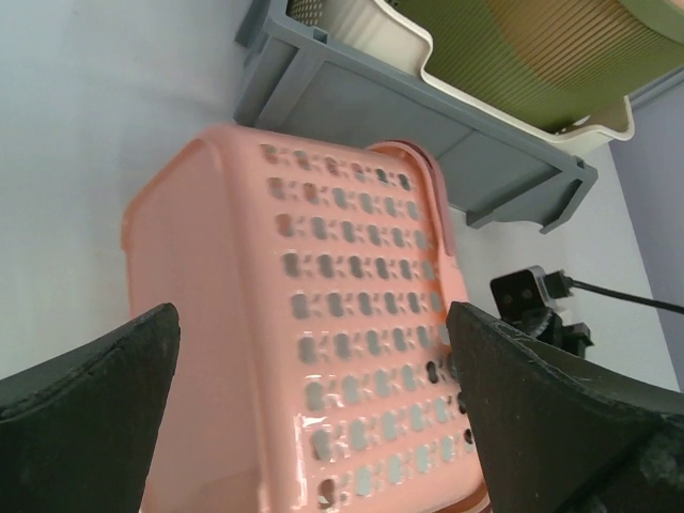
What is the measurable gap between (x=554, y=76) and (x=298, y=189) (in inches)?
12.59

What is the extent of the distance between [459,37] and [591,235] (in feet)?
1.578

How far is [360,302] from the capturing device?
0.244m

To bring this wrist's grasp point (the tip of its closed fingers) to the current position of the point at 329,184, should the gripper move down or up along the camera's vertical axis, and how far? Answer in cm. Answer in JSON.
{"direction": "up", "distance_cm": 5.9}

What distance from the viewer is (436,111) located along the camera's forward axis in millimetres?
445

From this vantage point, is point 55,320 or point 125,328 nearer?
point 125,328

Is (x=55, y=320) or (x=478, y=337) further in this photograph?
(x=55, y=320)

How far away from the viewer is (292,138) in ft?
0.834

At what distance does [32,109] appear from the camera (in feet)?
1.306

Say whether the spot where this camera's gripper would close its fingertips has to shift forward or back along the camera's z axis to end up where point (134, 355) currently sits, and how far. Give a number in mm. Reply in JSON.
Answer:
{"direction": "back", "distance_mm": 40}

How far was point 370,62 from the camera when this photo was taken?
39.4cm

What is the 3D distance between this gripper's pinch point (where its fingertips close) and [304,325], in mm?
74

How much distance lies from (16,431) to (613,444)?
0.089m

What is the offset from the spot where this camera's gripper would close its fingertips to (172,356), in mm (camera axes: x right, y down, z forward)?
(-43, 13, -10)

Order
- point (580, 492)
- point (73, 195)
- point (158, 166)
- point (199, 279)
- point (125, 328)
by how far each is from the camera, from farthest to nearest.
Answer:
1. point (158, 166)
2. point (73, 195)
3. point (199, 279)
4. point (125, 328)
5. point (580, 492)

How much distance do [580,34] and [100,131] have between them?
0.437m

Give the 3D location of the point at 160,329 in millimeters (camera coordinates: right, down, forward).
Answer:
(-52, 21, 128)

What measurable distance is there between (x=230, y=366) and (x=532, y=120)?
423mm

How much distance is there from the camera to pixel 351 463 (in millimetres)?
216

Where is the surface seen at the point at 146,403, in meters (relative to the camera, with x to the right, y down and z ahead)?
(-0.051, 0.039, 0.117)

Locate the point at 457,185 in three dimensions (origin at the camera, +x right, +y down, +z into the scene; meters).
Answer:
(0.144, -0.089, 0.582)

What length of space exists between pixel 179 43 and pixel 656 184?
87.0cm

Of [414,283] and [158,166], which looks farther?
[158,166]

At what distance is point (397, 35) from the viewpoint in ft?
1.255

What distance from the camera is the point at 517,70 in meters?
0.437

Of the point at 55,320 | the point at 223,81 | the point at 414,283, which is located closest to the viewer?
the point at 414,283

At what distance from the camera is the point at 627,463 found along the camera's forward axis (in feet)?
0.218
